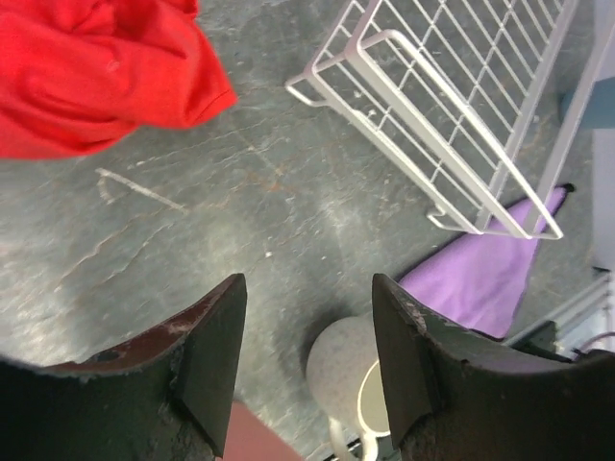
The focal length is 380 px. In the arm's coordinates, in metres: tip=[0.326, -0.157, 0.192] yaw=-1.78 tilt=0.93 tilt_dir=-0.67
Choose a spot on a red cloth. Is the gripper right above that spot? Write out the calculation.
Red cloth: pixel (92, 69)
Going straight down, the gripper lands at: (195, 239)
Offset right in the image: about -0.069 m
Offset up in the image: about 0.109 m
Image right, in the arm's axes = (cos(yaw), sin(yaw)) = (cos(-1.78), sin(-1.78)) = (-0.208, -0.978)
Image up, in the arm's axes = (-sin(yaw), cos(yaw)) = (0.978, -0.208)
Move = offset right * image right + offset up * image up = -0.069 * (-0.208, -0.978) + 0.109 * (0.978, -0.208) = (0.121, 0.045) m
Target = tip + move = (0.326, -0.157) + (0.121, 0.045) = (0.447, -0.112) m
Distance to move = sqrt(0.121^2 + 0.045^2) = 0.129 m
Lined up (within 0.02 m)? 0.129 >= 0.02, so no
